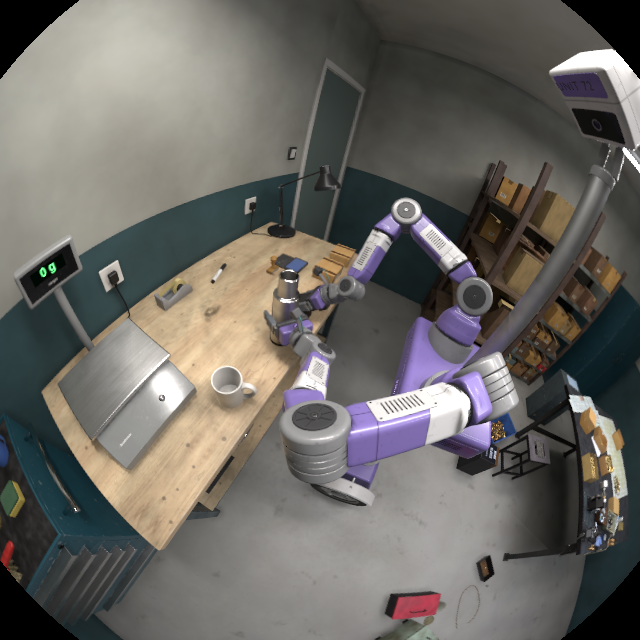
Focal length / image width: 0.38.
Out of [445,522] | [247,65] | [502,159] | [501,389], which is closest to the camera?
[501,389]

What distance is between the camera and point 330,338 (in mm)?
2057

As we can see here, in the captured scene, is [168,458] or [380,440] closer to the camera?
[380,440]

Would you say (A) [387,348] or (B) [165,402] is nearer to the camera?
(B) [165,402]

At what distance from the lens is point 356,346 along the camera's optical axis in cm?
205.1

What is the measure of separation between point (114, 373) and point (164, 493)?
324 millimetres

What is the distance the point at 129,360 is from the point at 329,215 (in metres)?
2.337

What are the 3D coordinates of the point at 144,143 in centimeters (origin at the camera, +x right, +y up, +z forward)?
(-54.8, 55.1, 46.5)

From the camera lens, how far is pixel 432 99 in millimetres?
1343

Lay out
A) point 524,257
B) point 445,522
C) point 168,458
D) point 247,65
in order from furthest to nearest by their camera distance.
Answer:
point 445,522, point 524,257, point 247,65, point 168,458

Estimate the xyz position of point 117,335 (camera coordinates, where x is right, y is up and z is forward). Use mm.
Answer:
(-589, -45, 527)

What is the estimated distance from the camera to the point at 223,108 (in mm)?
634

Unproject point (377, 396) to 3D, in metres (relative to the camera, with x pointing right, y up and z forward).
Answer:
(0.436, -0.580, 1.733)

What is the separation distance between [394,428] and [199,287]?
2.894ft

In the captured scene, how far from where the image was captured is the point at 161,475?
40.7 centimetres

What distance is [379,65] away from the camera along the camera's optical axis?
1289 millimetres

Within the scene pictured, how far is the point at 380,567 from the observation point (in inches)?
33.14

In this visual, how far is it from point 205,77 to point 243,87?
21.5 centimetres

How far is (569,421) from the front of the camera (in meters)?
1.774

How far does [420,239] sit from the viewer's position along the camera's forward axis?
2.108 feet

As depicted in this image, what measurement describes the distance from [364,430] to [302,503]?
124.6 cm

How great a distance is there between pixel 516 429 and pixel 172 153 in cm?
315.7

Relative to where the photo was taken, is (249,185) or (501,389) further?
(249,185)
